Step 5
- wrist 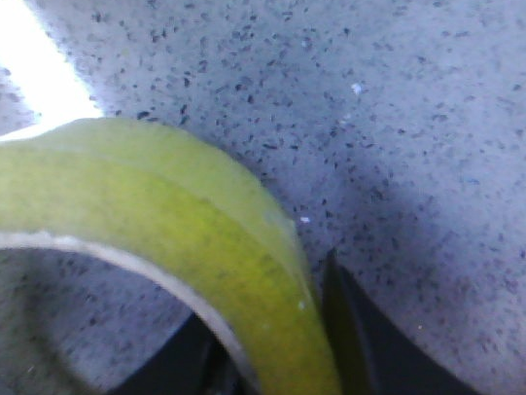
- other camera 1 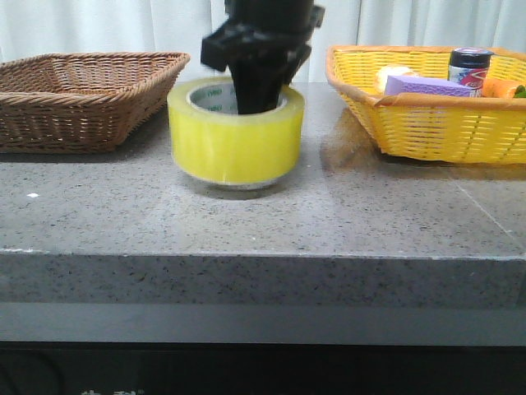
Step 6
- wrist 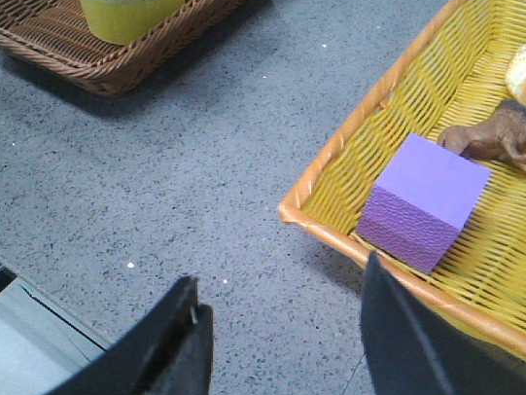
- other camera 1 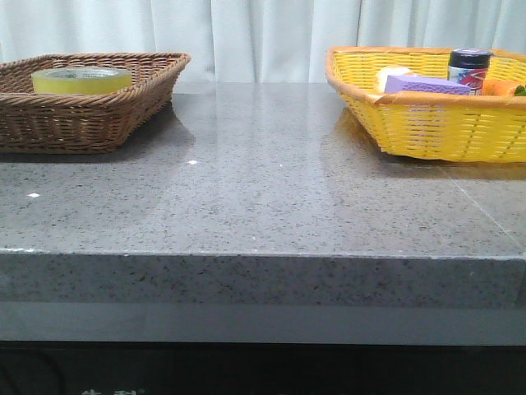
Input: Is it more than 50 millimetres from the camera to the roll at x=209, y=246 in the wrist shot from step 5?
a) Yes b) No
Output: a
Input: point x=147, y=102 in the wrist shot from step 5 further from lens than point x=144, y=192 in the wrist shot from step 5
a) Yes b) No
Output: a
